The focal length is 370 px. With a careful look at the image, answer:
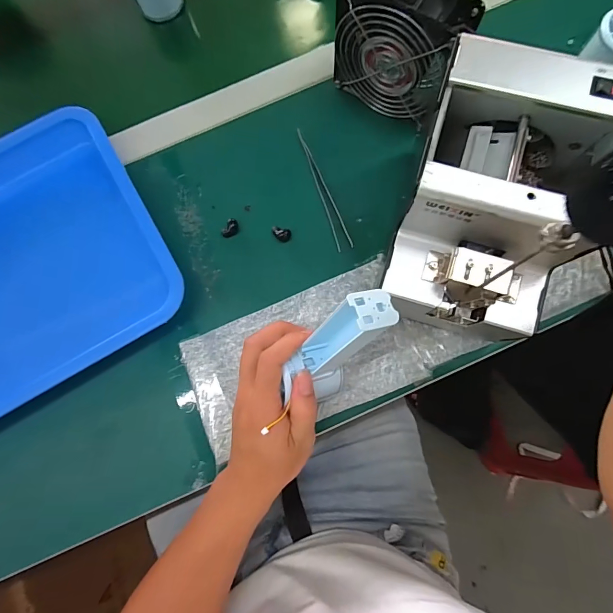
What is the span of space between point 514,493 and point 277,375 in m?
1.007

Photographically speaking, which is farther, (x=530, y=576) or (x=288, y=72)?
(x=530, y=576)

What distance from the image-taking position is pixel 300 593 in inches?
12.98

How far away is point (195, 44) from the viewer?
0.523 meters

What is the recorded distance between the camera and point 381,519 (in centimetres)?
45.2

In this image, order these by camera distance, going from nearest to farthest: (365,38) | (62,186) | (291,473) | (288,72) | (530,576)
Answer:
(291,473) < (365,38) < (288,72) < (62,186) < (530,576)

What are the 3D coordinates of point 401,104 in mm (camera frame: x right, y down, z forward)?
(96, -206, 382)

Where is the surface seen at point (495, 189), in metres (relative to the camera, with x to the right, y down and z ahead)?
(0.120, -0.075, 0.239)

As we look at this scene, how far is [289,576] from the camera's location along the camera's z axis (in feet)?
1.159

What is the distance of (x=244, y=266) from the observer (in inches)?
15.53

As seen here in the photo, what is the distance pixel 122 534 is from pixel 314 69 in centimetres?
89.0

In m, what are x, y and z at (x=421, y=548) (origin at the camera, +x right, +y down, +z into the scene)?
(0.138, 0.290, 0.450)

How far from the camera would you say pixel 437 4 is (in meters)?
0.312

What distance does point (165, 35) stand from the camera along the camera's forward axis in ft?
1.618

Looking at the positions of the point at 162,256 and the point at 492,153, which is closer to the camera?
the point at 492,153

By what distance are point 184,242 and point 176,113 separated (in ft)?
0.495

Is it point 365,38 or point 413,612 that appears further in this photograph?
point 365,38

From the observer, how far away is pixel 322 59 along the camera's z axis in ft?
1.409

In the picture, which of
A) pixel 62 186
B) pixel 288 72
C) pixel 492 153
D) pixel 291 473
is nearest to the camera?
pixel 492 153

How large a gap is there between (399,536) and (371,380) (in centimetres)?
21.6

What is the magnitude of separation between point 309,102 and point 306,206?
0.135 m

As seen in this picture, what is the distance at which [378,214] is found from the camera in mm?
398

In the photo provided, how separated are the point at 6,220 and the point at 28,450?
277 mm
